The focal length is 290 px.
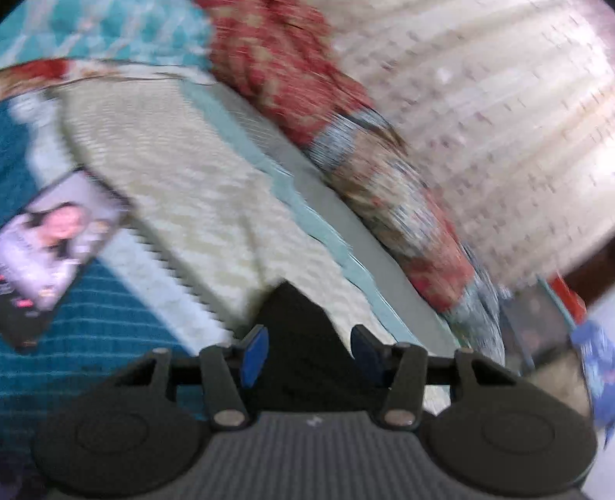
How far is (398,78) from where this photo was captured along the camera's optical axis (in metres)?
1.070

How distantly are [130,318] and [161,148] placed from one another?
0.698ft

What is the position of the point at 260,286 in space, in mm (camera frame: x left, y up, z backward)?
(47, -36, -284)

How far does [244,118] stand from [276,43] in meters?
0.303

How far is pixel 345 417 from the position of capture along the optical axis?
59mm

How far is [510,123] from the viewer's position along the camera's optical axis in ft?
3.390

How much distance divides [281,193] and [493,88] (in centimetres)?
124.0

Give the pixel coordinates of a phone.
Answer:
(52, 250)

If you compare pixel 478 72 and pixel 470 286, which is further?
pixel 478 72

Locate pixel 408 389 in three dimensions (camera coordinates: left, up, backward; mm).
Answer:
(-27, -37, -67)

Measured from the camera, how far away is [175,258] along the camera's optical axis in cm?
22.1

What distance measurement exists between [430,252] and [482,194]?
80.6cm

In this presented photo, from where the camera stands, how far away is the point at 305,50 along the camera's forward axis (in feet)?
2.497

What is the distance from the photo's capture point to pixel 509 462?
3.5cm

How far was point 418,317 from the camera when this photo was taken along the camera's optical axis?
66.6 cm

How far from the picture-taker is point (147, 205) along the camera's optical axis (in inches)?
9.03

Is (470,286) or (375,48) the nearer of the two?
(470,286)

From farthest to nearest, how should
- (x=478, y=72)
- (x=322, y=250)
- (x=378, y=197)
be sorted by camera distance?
(x=478, y=72) > (x=378, y=197) > (x=322, y=250)
